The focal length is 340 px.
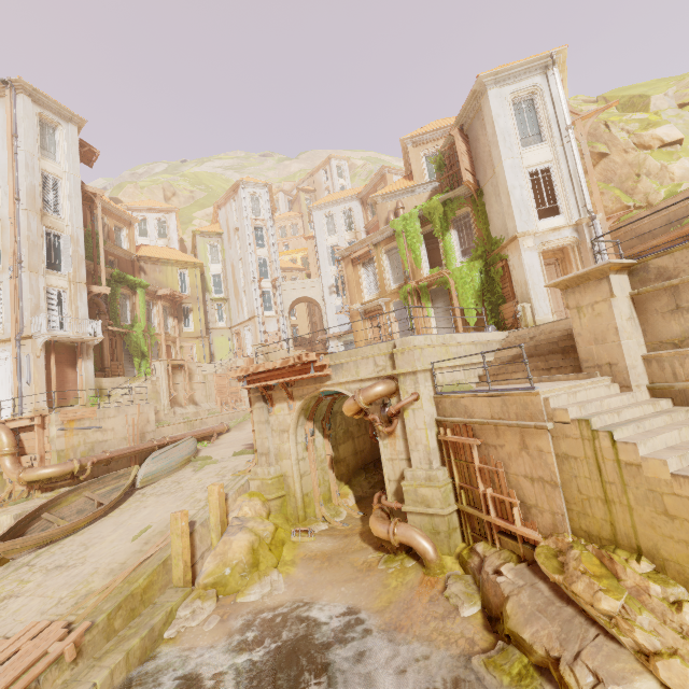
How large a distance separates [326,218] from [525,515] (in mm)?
39918

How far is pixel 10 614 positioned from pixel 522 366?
50.4ft

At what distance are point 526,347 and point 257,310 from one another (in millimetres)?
31013

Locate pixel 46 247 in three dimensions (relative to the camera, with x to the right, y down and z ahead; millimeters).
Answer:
(-18766, -6142, 21719)

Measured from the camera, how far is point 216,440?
23.4m

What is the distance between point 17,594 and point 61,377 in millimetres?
14955

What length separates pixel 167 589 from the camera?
32.0ft

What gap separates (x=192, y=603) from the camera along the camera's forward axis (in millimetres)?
9305

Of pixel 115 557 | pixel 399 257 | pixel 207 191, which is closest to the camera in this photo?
pixel 115 557

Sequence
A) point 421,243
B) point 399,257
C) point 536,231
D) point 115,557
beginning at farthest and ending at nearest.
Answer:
point 399,257 > point 421,243 > point 536,231 > point 115,557

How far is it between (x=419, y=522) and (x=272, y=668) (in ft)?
15.9

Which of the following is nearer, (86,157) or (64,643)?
(64,643)

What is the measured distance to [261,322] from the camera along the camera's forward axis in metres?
38.0

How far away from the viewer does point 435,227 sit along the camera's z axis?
2158 cm

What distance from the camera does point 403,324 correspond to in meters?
23.7

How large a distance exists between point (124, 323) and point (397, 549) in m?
28.9

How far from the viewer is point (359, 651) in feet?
24.9

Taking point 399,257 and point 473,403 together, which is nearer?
point 473,403

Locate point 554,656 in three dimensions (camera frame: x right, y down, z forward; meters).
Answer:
(3.47, 5.13, 5.67)

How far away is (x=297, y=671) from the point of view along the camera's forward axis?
7.69m

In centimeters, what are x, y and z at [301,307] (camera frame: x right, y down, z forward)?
(-645, -563, 5222)

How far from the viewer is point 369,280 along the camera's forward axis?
25.8 metres

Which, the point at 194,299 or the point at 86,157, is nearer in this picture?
the point at 86,157
